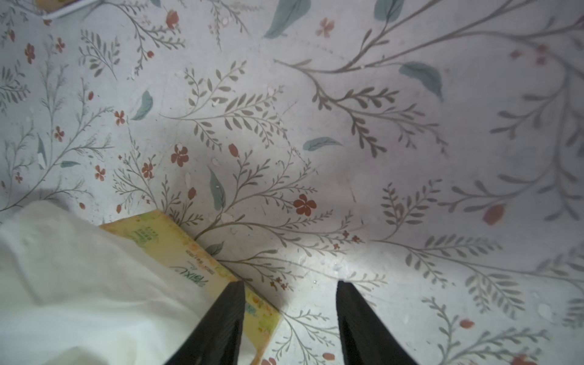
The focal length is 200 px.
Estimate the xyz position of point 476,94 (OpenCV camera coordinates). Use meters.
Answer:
(0.099, -0.042, 0.107)

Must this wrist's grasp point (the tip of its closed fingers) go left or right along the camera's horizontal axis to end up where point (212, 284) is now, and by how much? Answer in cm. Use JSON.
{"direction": "left", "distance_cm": 5.1}

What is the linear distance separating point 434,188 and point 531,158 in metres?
0.045

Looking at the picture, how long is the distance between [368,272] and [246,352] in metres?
0.081

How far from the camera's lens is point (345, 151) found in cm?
12.8

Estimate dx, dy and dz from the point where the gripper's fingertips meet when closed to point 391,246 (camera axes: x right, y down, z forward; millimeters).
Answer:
(62, -12, 30)

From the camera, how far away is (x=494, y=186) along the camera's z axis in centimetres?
10.9

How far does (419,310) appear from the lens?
124 mm

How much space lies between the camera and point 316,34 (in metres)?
0.127

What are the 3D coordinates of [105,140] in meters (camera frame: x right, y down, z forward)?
(-0.166, -0.032, 0.184)

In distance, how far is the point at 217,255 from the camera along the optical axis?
0.528 feet

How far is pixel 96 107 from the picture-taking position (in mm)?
183

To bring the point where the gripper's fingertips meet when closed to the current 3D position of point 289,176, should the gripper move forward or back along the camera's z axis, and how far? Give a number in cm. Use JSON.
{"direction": "forward", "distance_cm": 4.4}

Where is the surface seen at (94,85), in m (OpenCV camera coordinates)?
(-0.174, -0.077, 0.181)

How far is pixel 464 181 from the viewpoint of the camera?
112 millimetres

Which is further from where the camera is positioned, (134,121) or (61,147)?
(61,147)

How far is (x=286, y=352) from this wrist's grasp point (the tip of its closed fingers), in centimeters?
9.0

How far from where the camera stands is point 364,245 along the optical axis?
0.130 metres

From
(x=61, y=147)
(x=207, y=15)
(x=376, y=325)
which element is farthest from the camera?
(x=61, y=147)

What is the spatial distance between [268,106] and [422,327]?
0.163m

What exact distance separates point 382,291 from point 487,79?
0.124 meters

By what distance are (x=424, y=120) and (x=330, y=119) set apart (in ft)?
0.173

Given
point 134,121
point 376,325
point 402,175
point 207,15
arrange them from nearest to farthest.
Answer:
1. point 376,325
2. point 402,175
3. point 207,15
4. point 134,121

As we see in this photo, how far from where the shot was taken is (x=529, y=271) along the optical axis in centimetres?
10.7

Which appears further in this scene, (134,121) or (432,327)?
(134,121)

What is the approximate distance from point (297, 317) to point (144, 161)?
170 millimetres

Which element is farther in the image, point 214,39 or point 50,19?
point 50,19
